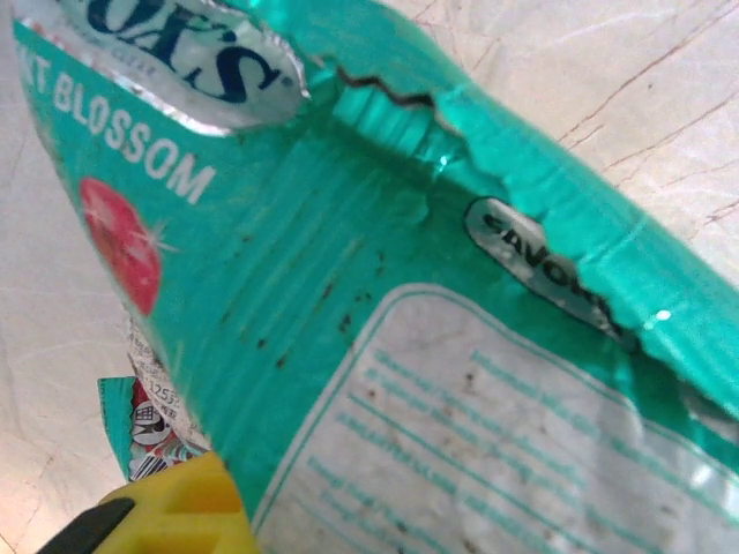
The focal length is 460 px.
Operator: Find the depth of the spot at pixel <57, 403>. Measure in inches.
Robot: 6.9 inches
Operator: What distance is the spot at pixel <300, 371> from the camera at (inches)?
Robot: 2.0 inches
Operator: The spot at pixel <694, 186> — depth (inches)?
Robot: 3.0 inches
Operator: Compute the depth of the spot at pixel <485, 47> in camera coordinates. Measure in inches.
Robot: 3.1 inches
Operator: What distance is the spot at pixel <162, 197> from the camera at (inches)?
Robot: 2.4 inches
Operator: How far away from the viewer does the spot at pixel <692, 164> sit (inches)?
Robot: 2.9 inches
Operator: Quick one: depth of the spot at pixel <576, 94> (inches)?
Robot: 3.0 inches
